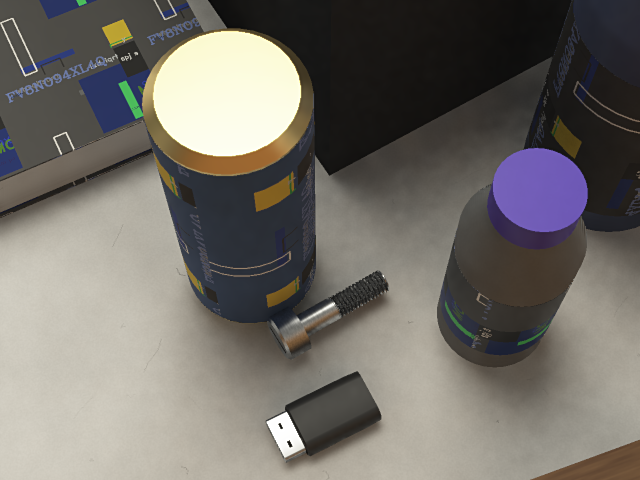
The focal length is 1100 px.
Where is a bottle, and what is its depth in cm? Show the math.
Pixel: (514, 258)
Edge pixels: (457, 228), (570, 285)
Size in the image = √((570 - 457)² + (285 - 228)²) = 127 px
Physical size ≈ 4.3 cm
Distance = focal length · physical size / size in the image = 1100 · 4.3 / 127 = 37.2 cm
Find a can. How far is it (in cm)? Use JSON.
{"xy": [237, 168], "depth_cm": 32.7}
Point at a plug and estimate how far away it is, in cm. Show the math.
Pixel: (324, 417)
Edge pixels: (275, 442), (370, 394)
Size in the image = √((370 - 275)² + (442 - 394)²) = 106 px
Physical size ≈ 4.0 cm
Distance = focal length · physical size / size in the image = 1100 · 4.0 / 106 = 41.5 cm
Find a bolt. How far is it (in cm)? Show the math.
Pixel: (322, 314)
Edge pixels: (275, 341), (385, 280)
Size in the image = √((385 - 275)² + (341 - 280)²) = 126 px
Physical size ≈ 5.0 cm
Distance = focal length · physical size / size in the image = 1100 · 5.0 / 126 = 43.7 cm
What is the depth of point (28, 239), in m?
0.462
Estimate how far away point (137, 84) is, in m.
0.462
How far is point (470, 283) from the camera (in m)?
0.381
